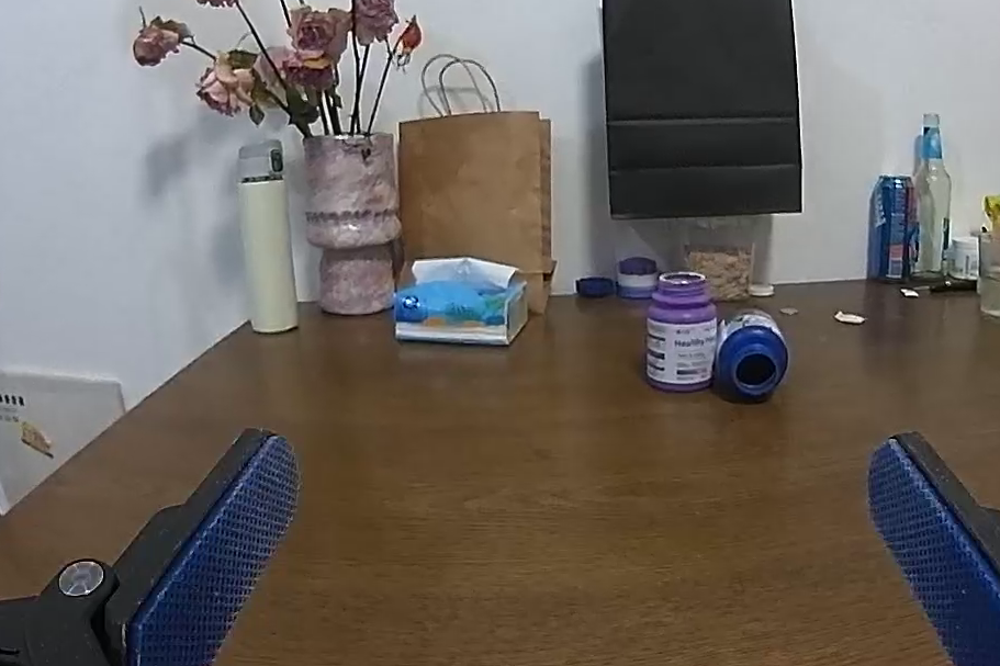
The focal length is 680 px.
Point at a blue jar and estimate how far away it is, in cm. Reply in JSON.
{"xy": [752, 350], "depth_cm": 54.9}
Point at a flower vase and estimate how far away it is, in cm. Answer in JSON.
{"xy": [350, 221], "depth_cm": 82.7}
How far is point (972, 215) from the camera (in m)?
1.015
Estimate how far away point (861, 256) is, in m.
1.011
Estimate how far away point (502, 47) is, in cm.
92.0
